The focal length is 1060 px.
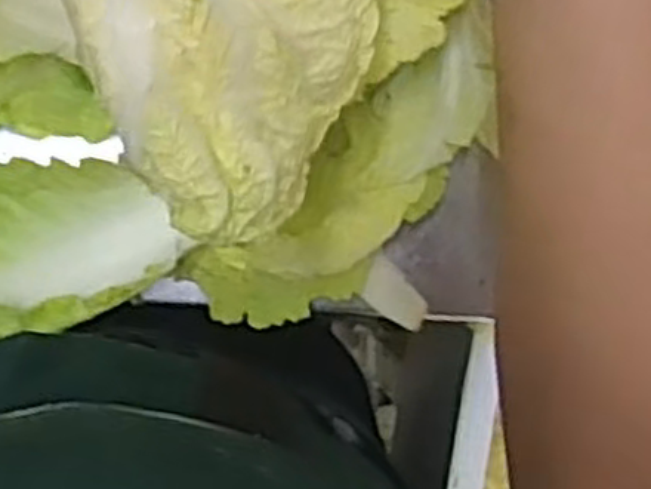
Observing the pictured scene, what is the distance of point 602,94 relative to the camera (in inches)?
13.23

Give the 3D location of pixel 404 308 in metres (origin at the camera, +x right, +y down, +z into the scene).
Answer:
(0.038, 0.029, 0.500)

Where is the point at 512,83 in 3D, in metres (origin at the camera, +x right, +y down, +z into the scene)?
(0.064, -0.055, 0.352)

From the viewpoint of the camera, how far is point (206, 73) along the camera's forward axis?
0.289 meters

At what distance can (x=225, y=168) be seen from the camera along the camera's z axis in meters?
0.305

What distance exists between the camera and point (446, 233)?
517mm

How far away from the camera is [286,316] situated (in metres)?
0.494

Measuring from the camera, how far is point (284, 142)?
12.57 inches

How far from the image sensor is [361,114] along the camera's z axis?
468 millimetres

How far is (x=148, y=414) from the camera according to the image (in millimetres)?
318

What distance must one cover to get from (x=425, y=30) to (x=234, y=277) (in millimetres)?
154

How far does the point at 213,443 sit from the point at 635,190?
150mm

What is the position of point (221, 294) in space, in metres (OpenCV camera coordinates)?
(-0.048, 0.022, 0.499)

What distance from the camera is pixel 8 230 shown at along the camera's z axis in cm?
48.9

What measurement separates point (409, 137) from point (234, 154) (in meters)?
0.175
